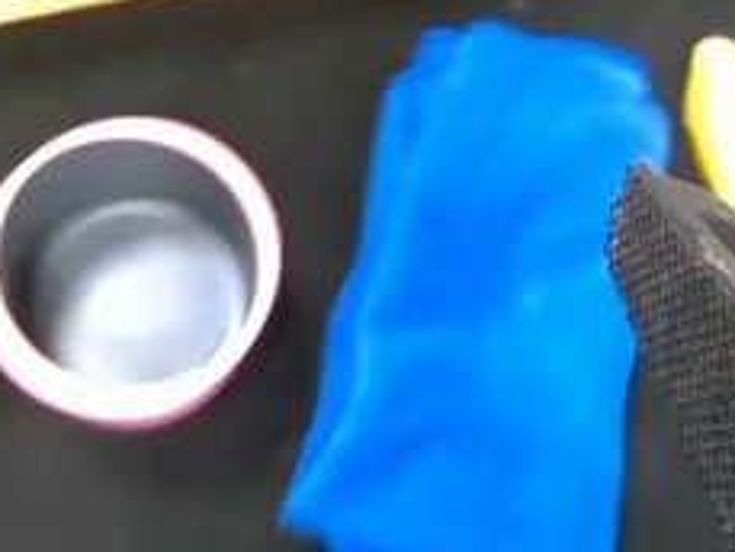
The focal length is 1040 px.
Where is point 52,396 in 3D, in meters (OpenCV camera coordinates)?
(-0.088, 0.034, 0.282)

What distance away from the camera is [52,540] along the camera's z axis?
0.320m

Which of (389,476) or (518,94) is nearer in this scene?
(389,476)

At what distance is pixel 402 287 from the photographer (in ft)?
1.066

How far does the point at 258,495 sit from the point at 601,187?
0.147 meters

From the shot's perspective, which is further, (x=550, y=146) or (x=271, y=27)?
(x=271, y=27)

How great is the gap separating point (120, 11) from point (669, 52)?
7.94 inches

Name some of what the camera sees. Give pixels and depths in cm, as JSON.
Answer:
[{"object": "saucepan", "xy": [136, 274], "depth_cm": 34.9}]

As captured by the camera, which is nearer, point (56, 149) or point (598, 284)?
point (56, 149)

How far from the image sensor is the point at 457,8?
15.71 inches

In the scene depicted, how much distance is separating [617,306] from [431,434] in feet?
0.252

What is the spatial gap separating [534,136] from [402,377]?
0.089 m

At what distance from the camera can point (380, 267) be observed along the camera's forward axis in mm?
329

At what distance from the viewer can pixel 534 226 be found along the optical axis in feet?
1.121

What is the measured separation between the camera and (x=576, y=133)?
35.0 cm

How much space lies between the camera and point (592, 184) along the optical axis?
350 mm

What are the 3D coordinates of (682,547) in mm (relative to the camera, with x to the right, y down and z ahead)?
(95, 85, 355)

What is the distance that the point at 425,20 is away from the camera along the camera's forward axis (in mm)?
395
